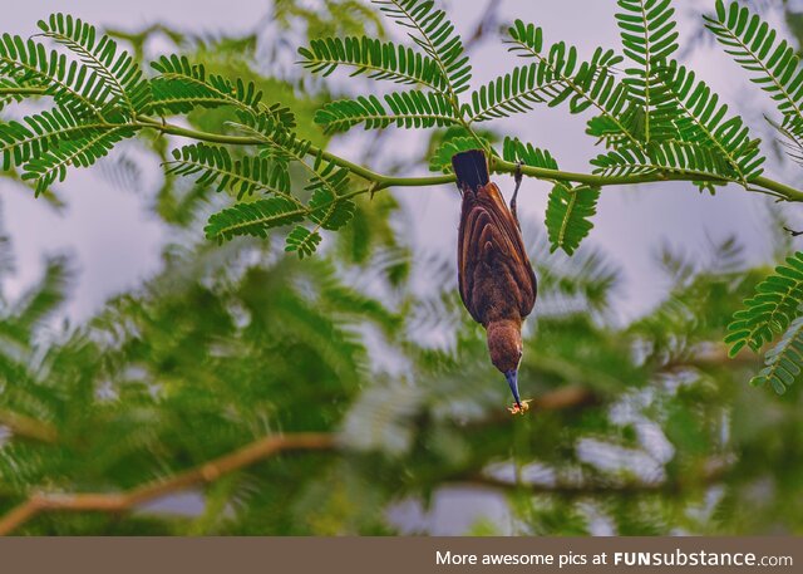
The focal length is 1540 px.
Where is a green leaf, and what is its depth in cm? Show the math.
Location: (373, 60)
Edge pixels: (299, 48), (442, 73)
Size in pixels = sqrt((442 - 299)**2 + (73 - 48)**2) = 145 px
Physical size ~ 5.5 cm
Distance from the camera = focal length * physical size / size in pixels = 1540 * 5.5 / 145 = 58.4 cm
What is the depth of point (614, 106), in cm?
58.8
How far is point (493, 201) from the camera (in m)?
0.533
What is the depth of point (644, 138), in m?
0.588
